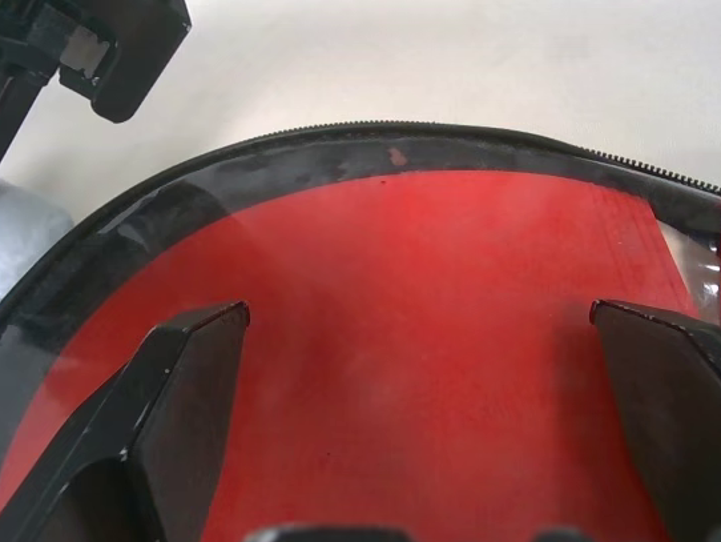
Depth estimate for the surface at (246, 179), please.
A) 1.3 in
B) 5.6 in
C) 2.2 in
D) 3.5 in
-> B
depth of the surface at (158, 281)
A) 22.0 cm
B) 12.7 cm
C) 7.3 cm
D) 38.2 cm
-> B
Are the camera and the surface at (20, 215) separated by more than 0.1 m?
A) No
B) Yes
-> B
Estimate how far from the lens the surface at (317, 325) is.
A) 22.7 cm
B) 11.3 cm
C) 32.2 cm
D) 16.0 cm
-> B
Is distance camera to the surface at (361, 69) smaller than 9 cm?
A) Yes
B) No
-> B
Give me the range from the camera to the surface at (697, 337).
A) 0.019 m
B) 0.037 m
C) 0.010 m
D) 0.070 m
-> D
